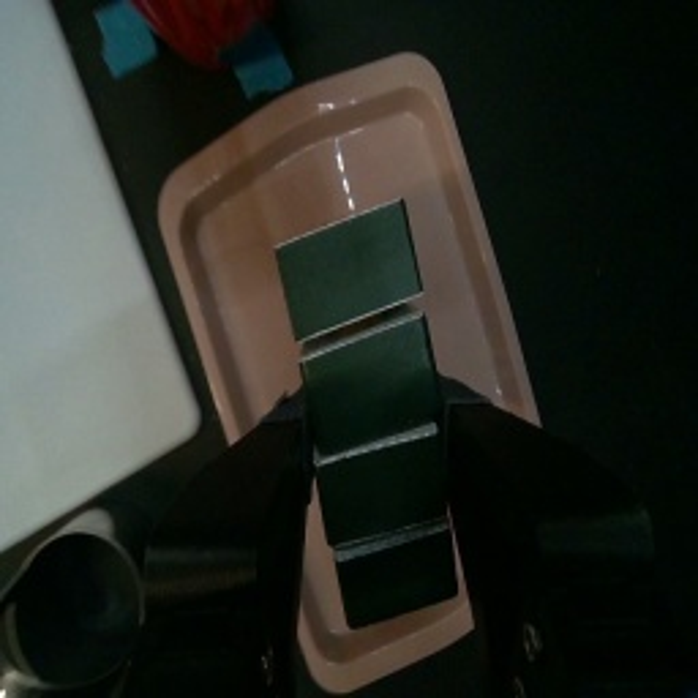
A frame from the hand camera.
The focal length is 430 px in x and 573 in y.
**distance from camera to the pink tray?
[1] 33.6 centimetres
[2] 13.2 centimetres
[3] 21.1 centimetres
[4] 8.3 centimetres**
3

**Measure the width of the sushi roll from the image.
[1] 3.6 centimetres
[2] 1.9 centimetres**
1

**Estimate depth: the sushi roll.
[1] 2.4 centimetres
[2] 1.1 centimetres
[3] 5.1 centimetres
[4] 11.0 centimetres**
4

